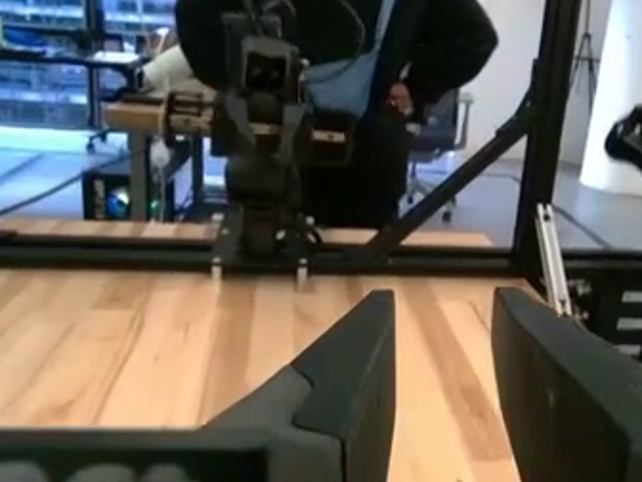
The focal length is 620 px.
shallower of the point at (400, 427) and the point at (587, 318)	point at (400, 427)
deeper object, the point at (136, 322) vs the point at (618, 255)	point at (618, 255)
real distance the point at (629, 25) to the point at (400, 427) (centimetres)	447.0
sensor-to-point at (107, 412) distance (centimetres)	54.0
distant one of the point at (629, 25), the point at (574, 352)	point at (629, 25)
